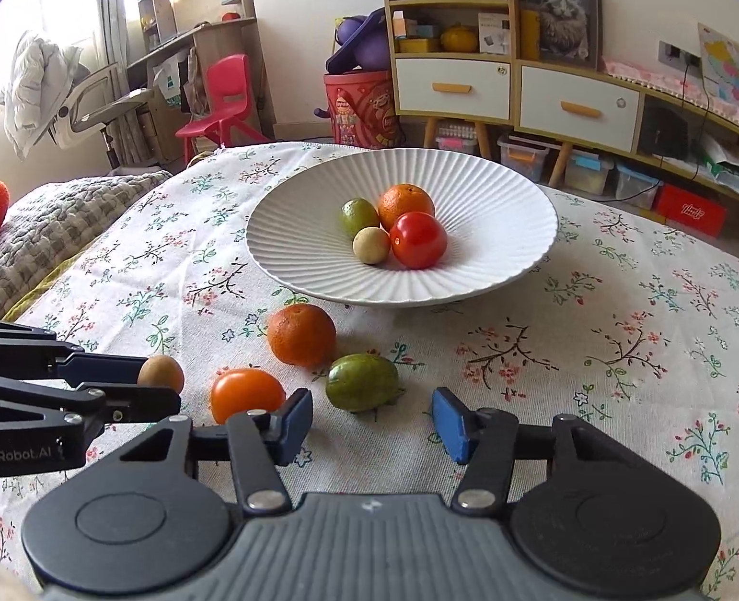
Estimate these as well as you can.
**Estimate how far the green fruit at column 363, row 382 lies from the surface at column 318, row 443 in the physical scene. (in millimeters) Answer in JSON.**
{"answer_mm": 37}

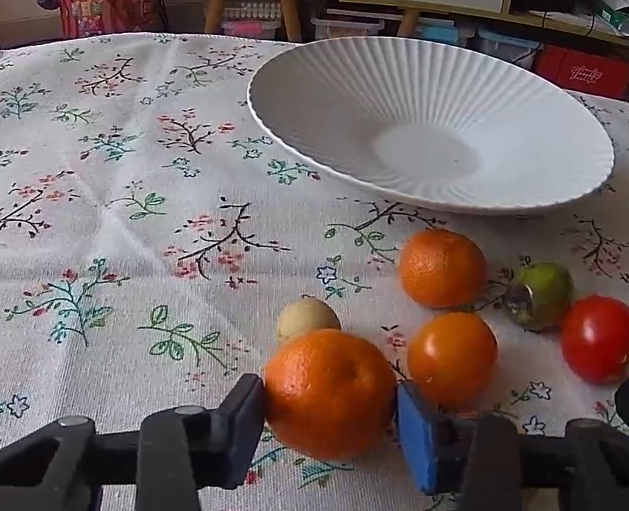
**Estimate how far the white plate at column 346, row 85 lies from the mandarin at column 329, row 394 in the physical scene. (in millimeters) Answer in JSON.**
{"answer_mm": 248}

